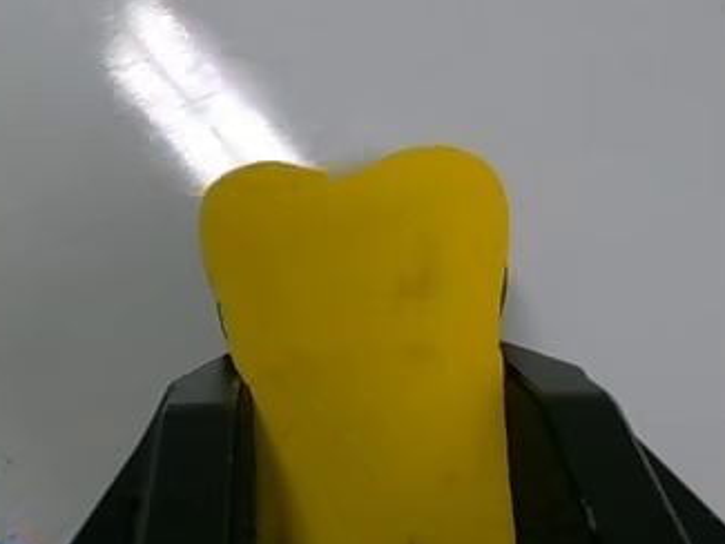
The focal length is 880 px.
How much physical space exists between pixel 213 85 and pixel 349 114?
21 mm

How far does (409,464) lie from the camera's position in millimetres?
85

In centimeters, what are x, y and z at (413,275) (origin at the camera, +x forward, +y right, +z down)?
(9.1, 0.5, 0.0)

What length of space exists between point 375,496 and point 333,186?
0.109 feet

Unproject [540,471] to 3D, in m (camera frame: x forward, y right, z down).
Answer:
(0.079, 0.016, 0.018)

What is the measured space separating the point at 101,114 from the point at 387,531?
0.262ft

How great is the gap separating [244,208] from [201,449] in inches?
1.22

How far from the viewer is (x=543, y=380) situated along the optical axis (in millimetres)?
84

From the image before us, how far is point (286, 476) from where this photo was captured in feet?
0.27

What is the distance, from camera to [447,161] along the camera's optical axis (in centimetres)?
10.0

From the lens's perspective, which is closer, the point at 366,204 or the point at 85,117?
the point at 366,204

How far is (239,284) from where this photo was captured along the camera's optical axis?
9.0 centimetres

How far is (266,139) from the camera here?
0.418 feet

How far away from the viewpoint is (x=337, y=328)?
0.286 ft

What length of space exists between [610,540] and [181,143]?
0.282 feet

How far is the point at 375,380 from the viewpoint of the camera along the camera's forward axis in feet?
0.28

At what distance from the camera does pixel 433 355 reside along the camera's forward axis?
3.41 inches

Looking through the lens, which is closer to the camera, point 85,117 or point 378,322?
point 378,322

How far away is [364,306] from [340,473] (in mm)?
17

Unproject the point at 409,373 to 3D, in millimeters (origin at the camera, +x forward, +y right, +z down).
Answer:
(86, 4, 10)
